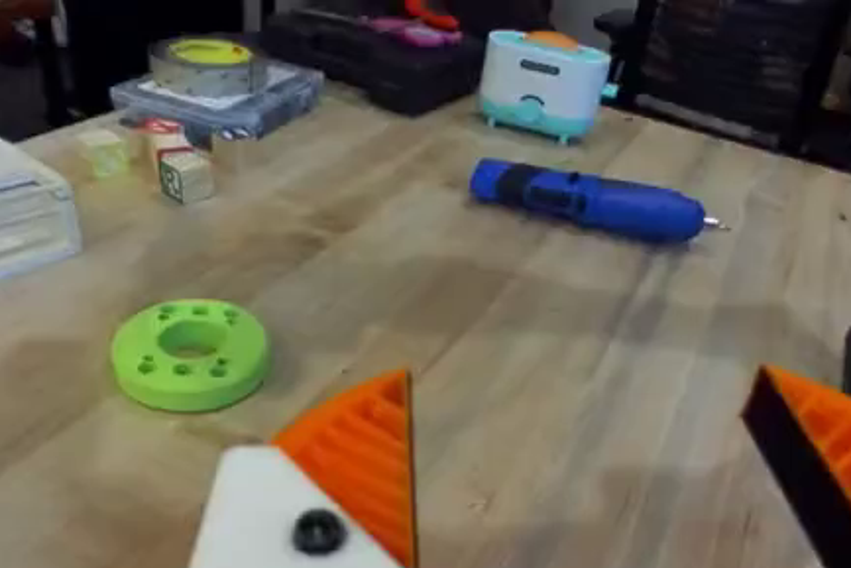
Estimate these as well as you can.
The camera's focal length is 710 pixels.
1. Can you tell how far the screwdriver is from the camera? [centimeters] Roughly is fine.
61 centimetres
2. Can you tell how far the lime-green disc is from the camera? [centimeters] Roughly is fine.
43 centimetres
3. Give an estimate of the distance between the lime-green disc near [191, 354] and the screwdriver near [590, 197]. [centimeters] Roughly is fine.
36 centimetres
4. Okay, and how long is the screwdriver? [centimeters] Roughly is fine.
21 centimetres
